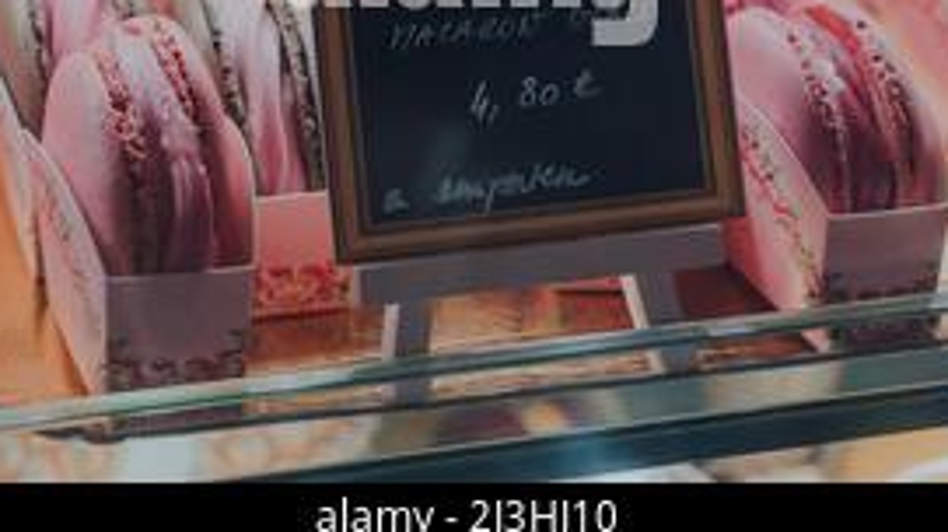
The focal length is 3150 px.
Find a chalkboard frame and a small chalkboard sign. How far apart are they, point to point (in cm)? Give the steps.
Chalkboard frame: pixel (547, 218), depth ~ 85.7 cm
Small chalkboard sign: pixel (526, 103), depth ~ 85.9 cm
Offset across the image ~ 3.2 cm
Depth offset = 85.9 - 85.7 = 0.2 cm
Distance = sqrt(offset across the image**2 + depth offset**2) = sqrt(3.2**2 + 0.2**2) = 3.2 cm
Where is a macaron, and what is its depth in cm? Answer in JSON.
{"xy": [152, 152], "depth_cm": 84.4}
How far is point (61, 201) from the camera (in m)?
0.85
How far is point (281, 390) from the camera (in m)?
0.84
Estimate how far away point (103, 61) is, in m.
0.86
